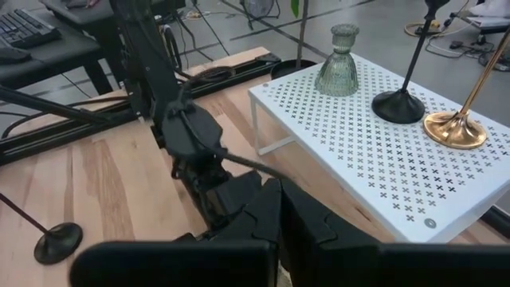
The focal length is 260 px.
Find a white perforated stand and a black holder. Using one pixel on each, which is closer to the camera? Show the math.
White perforated stand: pixel (427, 186), depth: about 27.5 cm
Black holder: pixel (397, 107), depth: about 35.0 cm
Compare the depths: 27.5 < 35.0
Closer: white perforated stand
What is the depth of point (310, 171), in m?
0.50
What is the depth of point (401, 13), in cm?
343.4
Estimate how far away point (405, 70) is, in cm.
238.5
